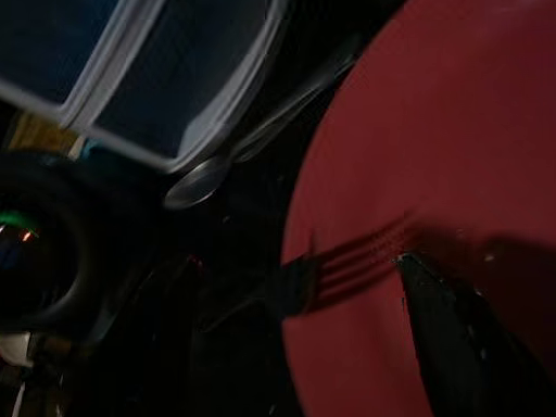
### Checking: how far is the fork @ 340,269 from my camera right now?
That's 19 centimeters.

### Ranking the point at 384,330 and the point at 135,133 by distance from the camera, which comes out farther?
My answer is the point at 135,133.

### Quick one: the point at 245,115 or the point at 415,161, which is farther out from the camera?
The more distant is the point at 245,115.

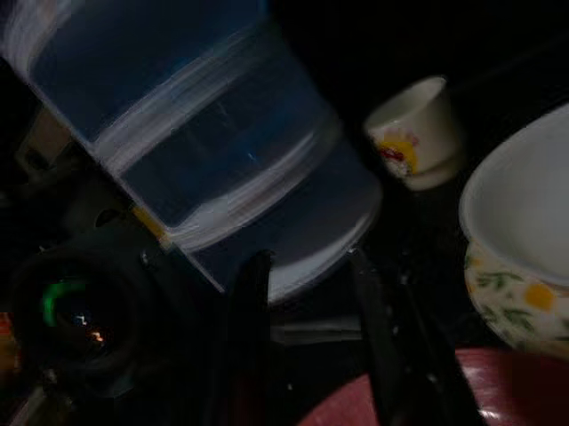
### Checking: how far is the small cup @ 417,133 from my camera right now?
That's 34 centimeters.

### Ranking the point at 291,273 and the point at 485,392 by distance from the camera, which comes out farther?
My answer is the point at 291,273.

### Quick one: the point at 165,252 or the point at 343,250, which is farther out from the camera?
The more distant is the point at 165,252.

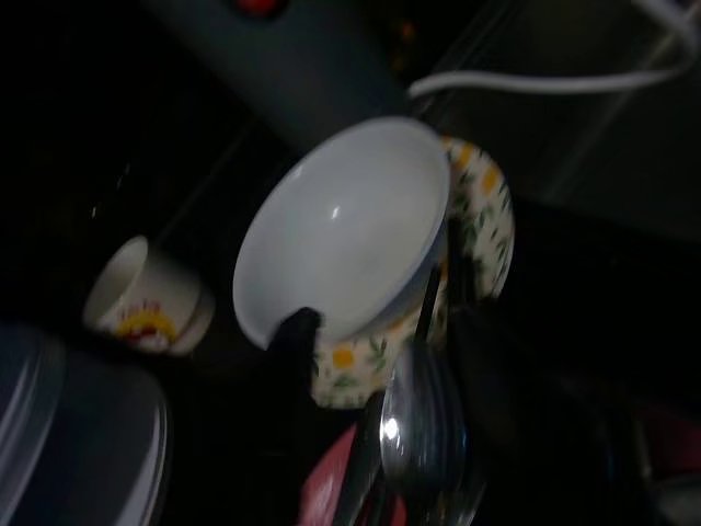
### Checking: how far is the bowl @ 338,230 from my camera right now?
That's 31 centimeters.

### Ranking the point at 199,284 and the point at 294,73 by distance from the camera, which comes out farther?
My answer is the point at 199,284.

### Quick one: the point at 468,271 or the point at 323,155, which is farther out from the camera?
The more distant is the point at 323,155.

